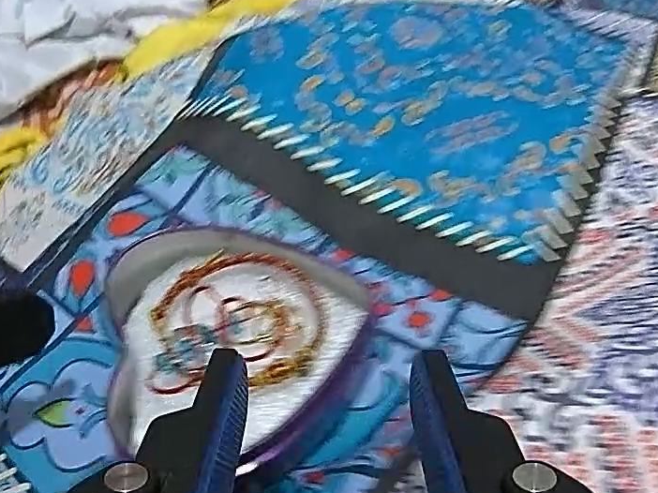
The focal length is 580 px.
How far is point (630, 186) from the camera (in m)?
0.260
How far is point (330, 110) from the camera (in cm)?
30.3
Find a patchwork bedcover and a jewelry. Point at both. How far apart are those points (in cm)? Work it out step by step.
Patchwork bedcover: at (654, 158), depth ≈ 26.5 cm
Jewelry: at (269, 332), depth ≈ 20.1 cm
Gap in the image plane ≈ 20.5 cm
Depth gap = 26.5 - 20.1 = 6.4 cm
Distance = √(gap in the image plane² + depth gap²) = √(20.5² + 6.4²) = 21.5 cm
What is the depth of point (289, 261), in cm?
21.8
